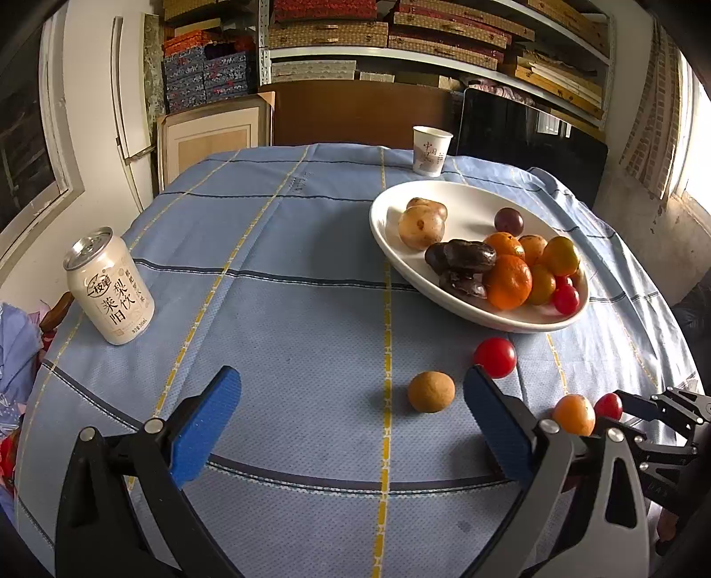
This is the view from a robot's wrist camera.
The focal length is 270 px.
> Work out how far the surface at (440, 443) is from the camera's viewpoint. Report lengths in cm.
14.7 centimeters.
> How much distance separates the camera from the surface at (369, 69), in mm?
990 millimeters.
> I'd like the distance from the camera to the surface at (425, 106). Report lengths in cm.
101.4 centimeters.
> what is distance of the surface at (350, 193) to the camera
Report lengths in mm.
376 millimeters.
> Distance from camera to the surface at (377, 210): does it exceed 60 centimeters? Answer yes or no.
No.
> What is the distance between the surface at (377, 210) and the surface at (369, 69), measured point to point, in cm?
122.6 centimeters.
